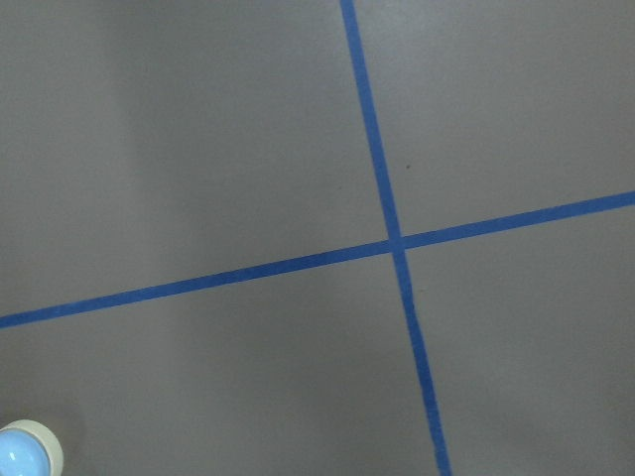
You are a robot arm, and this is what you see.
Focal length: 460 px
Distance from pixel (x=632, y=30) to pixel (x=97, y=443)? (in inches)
20.3 inches.
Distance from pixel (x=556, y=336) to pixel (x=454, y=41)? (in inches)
9.1 inches.
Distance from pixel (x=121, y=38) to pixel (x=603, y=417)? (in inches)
18.4 inches.
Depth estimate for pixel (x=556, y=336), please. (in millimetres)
340 millimetres.
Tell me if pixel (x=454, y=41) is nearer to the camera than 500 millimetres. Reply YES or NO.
YES.
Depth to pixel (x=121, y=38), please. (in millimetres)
354 millimetres.
